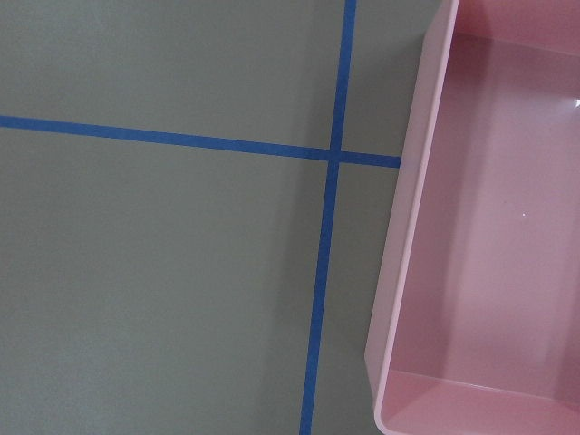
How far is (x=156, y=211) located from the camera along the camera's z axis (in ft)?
1.225

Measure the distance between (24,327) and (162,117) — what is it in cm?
22.5

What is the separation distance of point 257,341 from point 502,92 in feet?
1.001

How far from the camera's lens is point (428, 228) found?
36.9 cm

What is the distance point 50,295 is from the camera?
37.5cm

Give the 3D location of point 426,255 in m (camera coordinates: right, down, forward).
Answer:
(0.119, 0.031, 0.369)

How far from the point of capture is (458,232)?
368 millimetres

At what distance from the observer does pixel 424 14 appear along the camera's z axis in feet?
1.209

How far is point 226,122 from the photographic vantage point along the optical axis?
0.372 metres

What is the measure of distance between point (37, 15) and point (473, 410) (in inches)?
19.41

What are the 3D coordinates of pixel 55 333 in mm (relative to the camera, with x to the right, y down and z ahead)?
(-209, 102, 375)

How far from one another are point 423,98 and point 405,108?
0.190ft

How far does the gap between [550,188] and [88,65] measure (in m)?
0.420

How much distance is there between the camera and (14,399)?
37.6cm

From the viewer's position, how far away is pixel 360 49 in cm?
37.0

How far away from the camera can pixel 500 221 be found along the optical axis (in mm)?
367

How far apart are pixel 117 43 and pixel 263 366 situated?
1.031 feet

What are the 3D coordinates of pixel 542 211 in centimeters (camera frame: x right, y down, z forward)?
(21.9, -0.7, 36.6)
